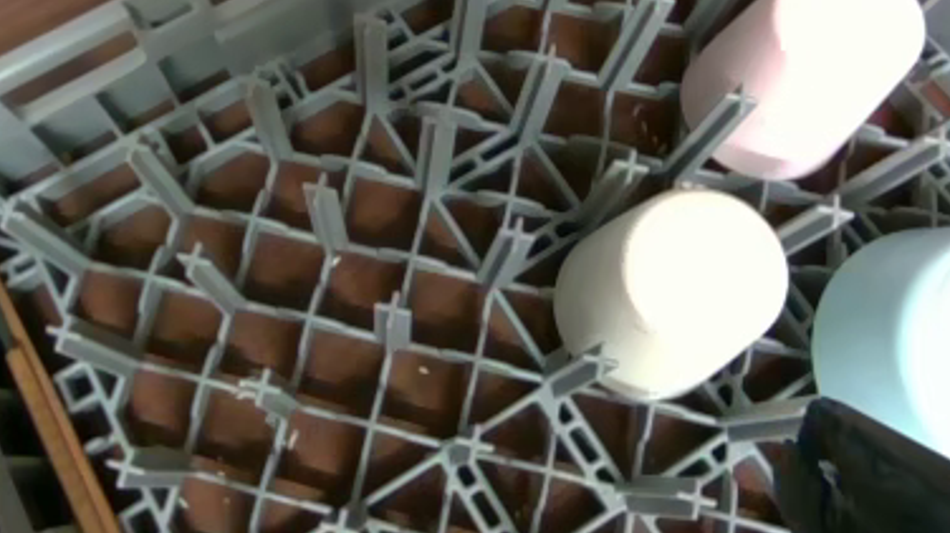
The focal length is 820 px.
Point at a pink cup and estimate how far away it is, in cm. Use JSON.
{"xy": [817, 51], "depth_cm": 30.9}
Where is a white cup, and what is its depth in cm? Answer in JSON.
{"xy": [670, 281], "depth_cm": 27.9}
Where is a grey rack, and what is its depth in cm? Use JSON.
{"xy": [279, 173], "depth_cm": 39.9}
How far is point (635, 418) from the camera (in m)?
0.35
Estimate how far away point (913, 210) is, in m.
0.37
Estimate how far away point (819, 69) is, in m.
0.31
